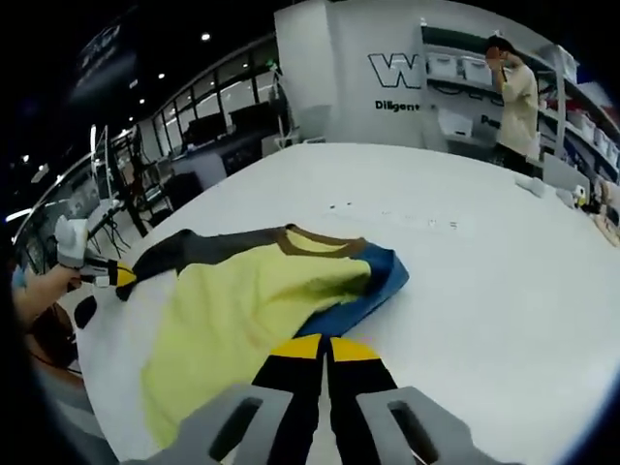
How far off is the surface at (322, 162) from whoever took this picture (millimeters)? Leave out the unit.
649

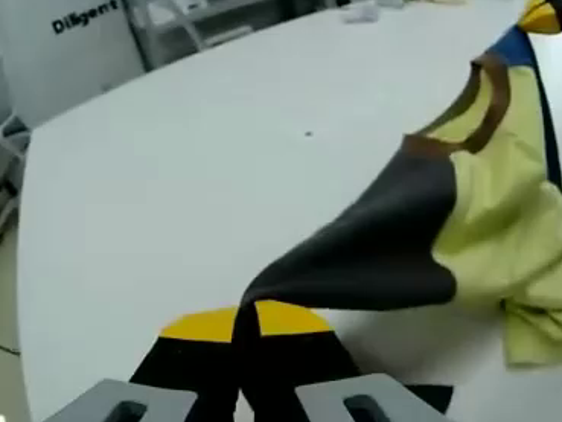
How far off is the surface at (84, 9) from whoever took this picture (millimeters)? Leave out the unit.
1667

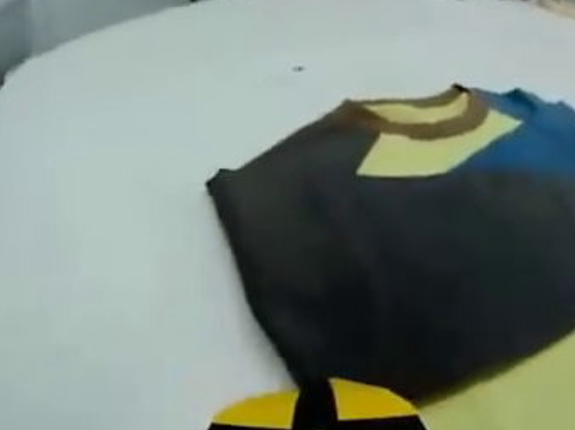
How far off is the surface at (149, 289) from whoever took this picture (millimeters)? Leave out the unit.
167

